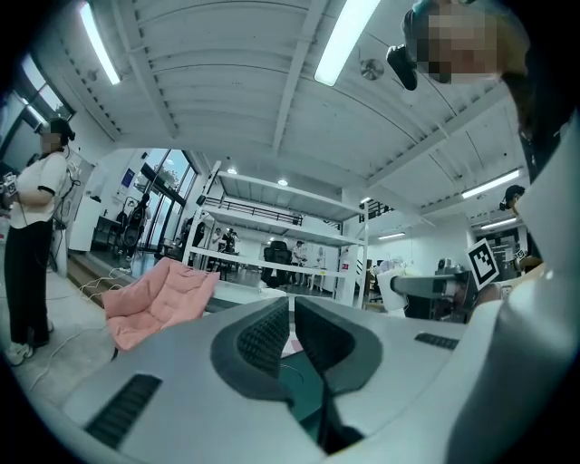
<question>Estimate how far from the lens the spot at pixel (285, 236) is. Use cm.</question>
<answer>200.7</answer>
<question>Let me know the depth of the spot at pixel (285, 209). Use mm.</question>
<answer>2112</answer>
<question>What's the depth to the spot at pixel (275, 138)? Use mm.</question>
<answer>1751</answer>
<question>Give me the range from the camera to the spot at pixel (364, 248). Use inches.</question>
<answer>64.4</answer>
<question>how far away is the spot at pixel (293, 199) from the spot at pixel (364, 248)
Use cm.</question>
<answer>113.5</answer>
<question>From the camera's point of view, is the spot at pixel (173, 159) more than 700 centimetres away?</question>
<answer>No.</answer>
